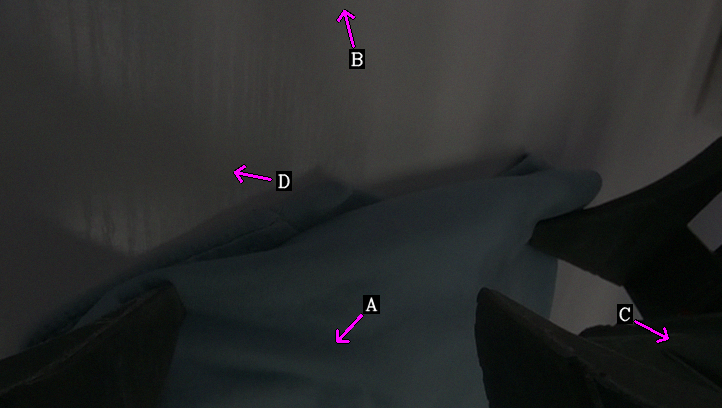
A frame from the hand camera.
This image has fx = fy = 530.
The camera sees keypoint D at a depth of 5.9 inches.
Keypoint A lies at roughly 7.7 inches from the camera.
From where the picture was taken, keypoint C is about 8.7 inches away.
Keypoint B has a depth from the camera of 6.3 inches.
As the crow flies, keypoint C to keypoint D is 7.4 inches.
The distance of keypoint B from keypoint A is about 4.5 inches.
